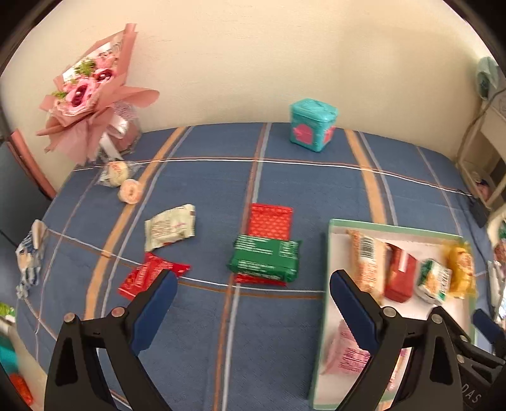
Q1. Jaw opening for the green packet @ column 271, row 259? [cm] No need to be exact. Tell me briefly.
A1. Roughly 4 cm.

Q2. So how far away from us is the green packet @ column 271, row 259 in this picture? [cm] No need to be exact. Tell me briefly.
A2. That's 21 cm.

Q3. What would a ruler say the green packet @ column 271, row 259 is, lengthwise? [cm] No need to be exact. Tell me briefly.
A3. Estimated 7 cm.

